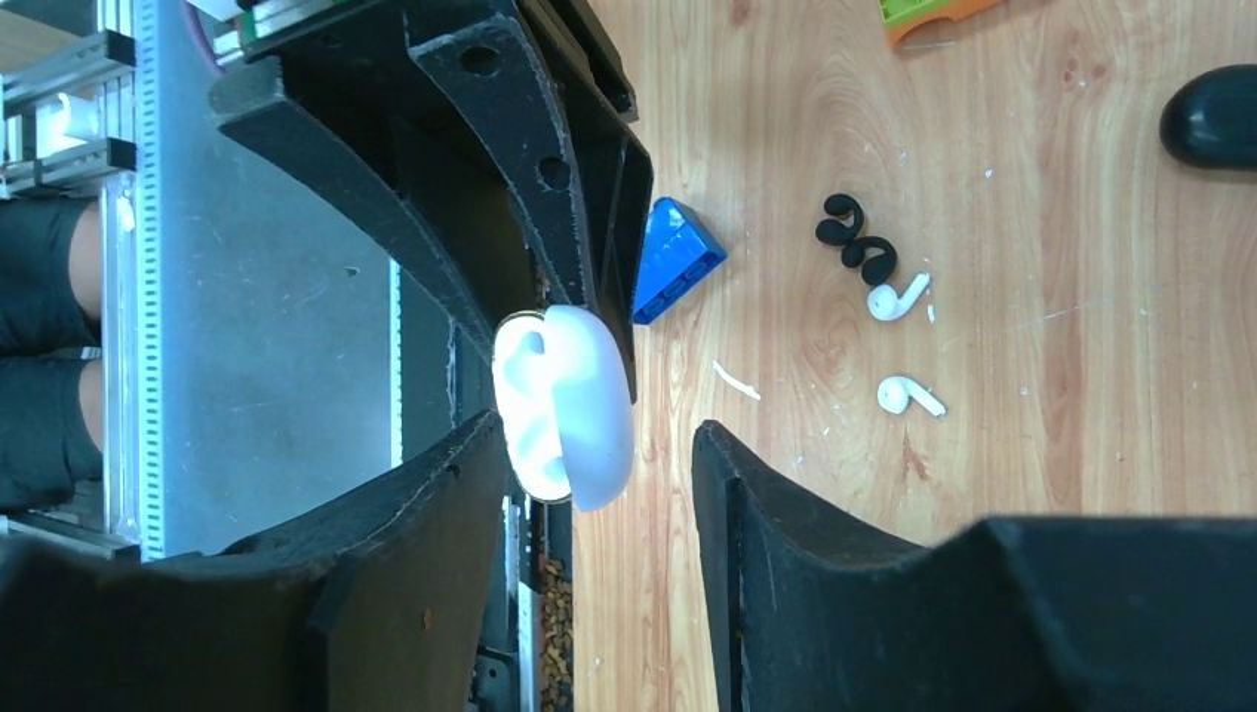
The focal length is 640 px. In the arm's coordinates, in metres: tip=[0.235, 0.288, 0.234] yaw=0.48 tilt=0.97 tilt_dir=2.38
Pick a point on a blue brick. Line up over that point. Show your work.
Blue brick: pixel (682, 252)
Where the gripper would land: (788, 392)
Gap right in the image ≈ -0.049 m
Gap up in the image ≈ 0.075 m
Image right, in the arm's axes = (cos(yaw), sin(yaw)) = (cos(0.48), sin(0.48)) = (0.887, 0.462)
Image up, in the arm's axes = (-sin(yaw), cos(yaw)) = (-0.462, 0.887)
Move = gap right × image right + gap up × image up = -0.049 × (0.887, 0.462) + 0.075 × (-0.462, 0.887) = (-0.078, 0.044) m
Goal = tip + move = (0.235, 0.288) + (-0.078, 0.044) = (0.157, 0.332) m
Length of the move = √((-0.078)² + 0.044²) = 0.090 m
Lined up before the move (within 0.02 m)? 0.090 ≥ 0.02, so no
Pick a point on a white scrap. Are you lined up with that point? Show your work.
White scrap: pixel (740, 386)
Where the gripper would land: (788, 392)
Gap right in the image ≈ -0.027 m
Gap up in the image ≈ 0.003 m
Image right, in the arm's axes = (cos(yaw), sin(yaw)) = (cos(0.48), sin(0.48)) = (0.887, 0.462)
Image up, in the arm's axes = (-sin(yaw), cos(yaw)) = (-0.462, 0.887)
Move = gap right × image right + gap up × image up = -0.027 × (0.887, 0.462) + 0.003 × (-0.462, 0.887) = (-0.025, -0.010) m
Goal = tip + move = (0.235, 0.288) + (-0.025, -0.010) = (0.210, 0.278) m
Length of the move = √((-0.025)² + (-0.010)²) = 0.027 m
Lined up (within 0.02 m)? 0.027 ≥ 0.02, so no
